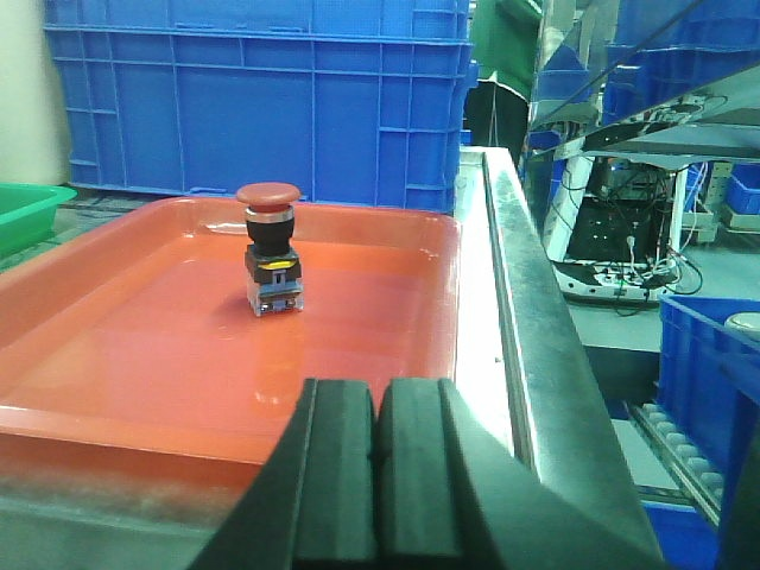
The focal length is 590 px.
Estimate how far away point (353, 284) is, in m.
0.416
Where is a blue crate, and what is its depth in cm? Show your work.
Location: (352, 121)
Edges: (68, 112), (461, 127)
Span in pixels = √((461 − 68)² + (127 − 112)²) = 393 px
Actual span ≈ 40.0 cm
Distance from the camera = focal length × actual span ÷ span in pixels = 590 × 40.0 ÷ 393 = 60.1 cm
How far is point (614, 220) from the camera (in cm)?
227.9
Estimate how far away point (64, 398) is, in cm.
27.9
